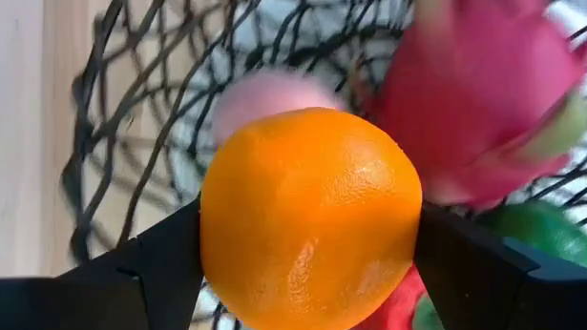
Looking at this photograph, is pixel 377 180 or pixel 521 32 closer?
pixel 377 180

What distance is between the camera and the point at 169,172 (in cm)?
22.5

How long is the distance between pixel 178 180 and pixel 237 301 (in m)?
0.157

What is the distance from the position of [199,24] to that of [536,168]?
225 millimetres

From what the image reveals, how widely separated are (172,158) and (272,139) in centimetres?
16.5

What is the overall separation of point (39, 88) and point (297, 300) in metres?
0.258

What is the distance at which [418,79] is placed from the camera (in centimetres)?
14.4

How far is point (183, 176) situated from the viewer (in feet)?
0.734

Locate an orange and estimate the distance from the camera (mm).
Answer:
(308, 216), 77 mm

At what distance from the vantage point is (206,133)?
0.736 feet

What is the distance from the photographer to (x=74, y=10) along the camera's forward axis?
229 mm

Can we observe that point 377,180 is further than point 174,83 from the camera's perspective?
No

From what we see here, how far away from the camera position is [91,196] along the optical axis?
8.87 inches

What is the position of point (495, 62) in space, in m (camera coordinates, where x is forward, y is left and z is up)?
(0.128, -0.083, 0.042)

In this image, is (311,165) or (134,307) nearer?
(134,307)

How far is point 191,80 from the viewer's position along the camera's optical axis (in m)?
0.227

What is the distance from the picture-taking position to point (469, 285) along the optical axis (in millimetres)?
75

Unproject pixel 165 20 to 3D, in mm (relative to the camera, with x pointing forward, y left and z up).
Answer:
(229, 96, 108)
